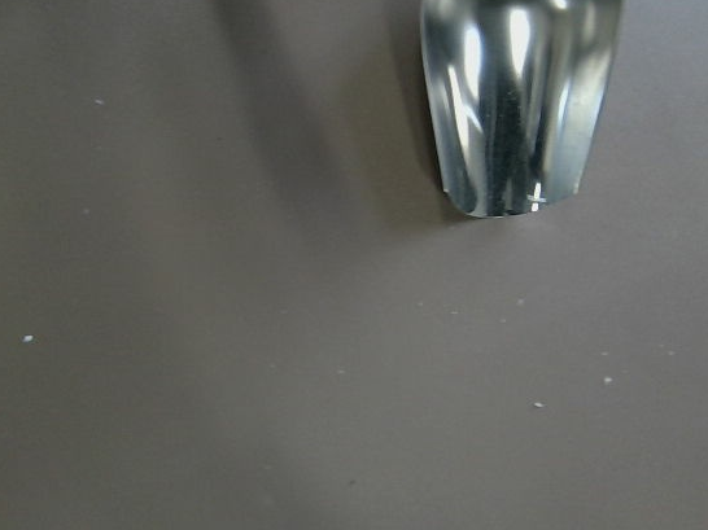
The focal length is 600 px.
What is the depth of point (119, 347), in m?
0.311
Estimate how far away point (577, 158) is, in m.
0.298
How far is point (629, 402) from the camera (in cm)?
32.0
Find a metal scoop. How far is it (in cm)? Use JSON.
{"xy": [521, 4], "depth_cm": 29.7}
